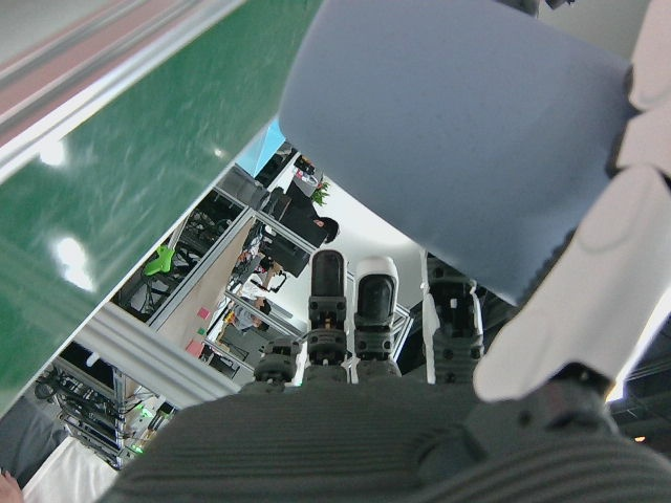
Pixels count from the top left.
The camera sees pixel (452, 59) at a depth of 11 cm.
The camera sees pixel (66, 170) at a depth of 29 cm.
The camera sees pixel (108, 59) at a depth of 28 cm.
The camera sees pixel (459, 36) at a depth of 11 cm.
The camera sees pixel (610, 86) at a depth of 10 cm.
The camera sees pixel (36, 260) at a depth of 32 cm.
Judging by eye, pixel (246, 429) is 8 cm from the camera.
